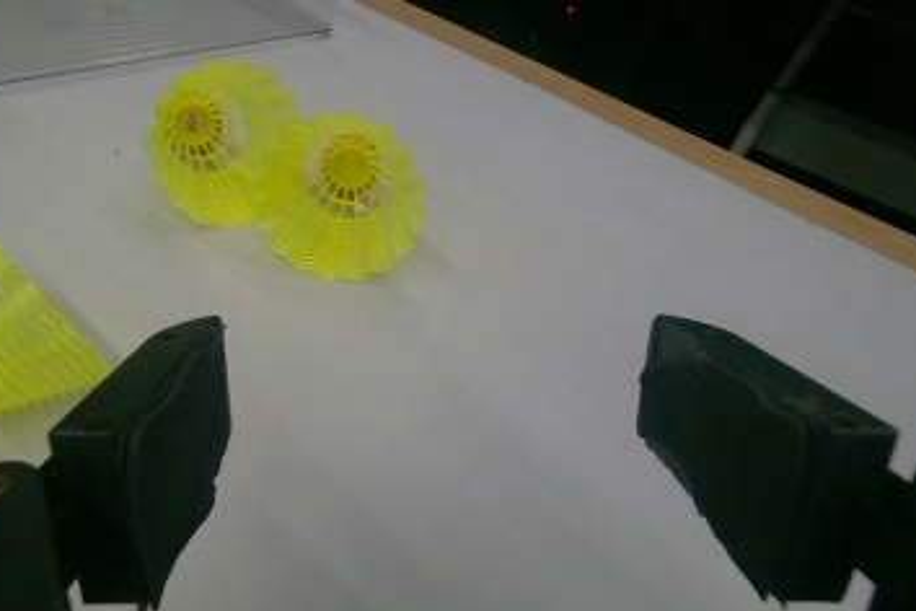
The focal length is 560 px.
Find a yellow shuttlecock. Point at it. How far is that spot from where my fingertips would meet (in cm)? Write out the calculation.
Where the fingertips would meet: pixel (429, 343), depth: about 11.2 cm
Yellow shuttlecock: pixel (226, 110), depth: about 22.3 cm
Ahead = object depth - fingertip depth = 22.3 - 11.2 = 11.1 cm
Right of the fingertips: about -7.2 cm
Down from the fingertips: about -8.6 cm
Total distance = sqrt(ahead^2 + right^2 + down^2) = sqrt(11.1^2 + (-7.2)^2 + (-8.6)^2) = 15.8 cm
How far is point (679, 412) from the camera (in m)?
0.083
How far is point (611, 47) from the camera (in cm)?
152.9
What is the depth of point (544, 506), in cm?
16.9
